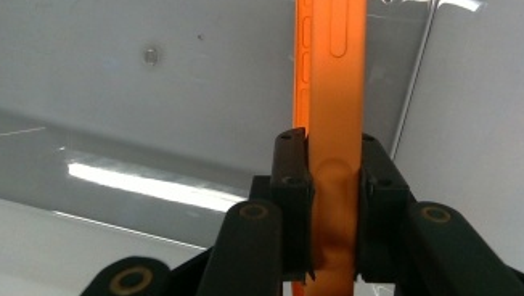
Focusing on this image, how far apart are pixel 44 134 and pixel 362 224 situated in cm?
15.6

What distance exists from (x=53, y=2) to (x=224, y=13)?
7.5 centimetres

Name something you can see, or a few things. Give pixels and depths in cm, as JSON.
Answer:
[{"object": "flat orange plastic strip", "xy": [333, 82], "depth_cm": 7.0}]

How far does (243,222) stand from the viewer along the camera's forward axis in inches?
2.65

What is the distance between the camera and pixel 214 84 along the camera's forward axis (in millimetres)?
153

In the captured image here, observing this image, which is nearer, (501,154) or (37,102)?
(501,154)

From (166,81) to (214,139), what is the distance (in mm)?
33

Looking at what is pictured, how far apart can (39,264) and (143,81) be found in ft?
0.354

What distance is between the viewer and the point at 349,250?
7.7 cm

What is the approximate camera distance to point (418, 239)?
0.062 meters

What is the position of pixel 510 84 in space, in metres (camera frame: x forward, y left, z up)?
(0.138, -0.105, 0.027)

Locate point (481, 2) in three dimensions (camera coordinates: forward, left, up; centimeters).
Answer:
(13.3, -9.0, 6.0)

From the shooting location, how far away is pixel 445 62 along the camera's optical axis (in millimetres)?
139

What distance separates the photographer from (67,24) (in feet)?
0.514

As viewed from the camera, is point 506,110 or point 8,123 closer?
point 506,110

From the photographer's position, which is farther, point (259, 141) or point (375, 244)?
point (259, 141)

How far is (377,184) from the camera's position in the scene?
0.234 feet

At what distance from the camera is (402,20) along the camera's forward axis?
138mm
